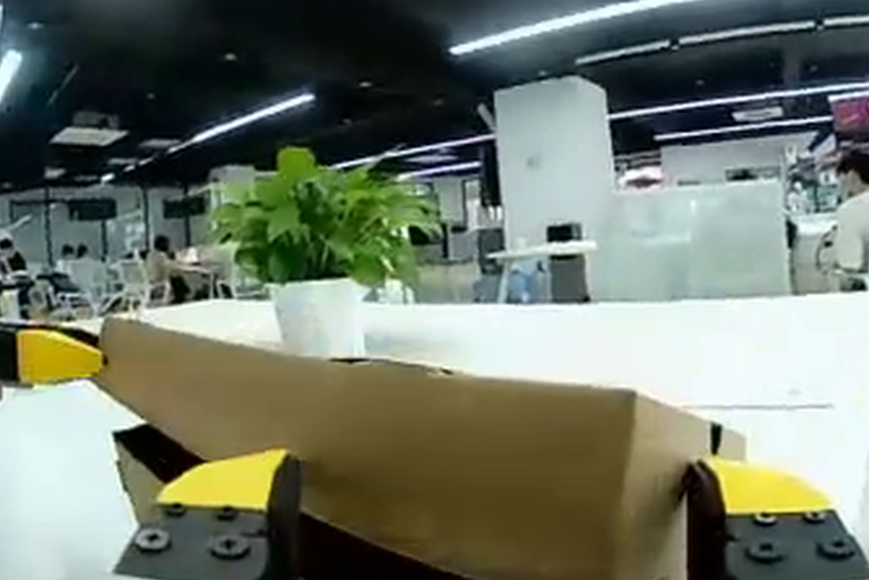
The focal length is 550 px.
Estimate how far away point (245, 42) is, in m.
3.828
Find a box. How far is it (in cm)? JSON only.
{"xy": [532, 498], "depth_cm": 9.2}
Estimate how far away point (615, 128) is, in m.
5.232
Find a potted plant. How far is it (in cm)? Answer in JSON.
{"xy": [313, 230], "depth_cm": 77.2}
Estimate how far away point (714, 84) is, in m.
4.965
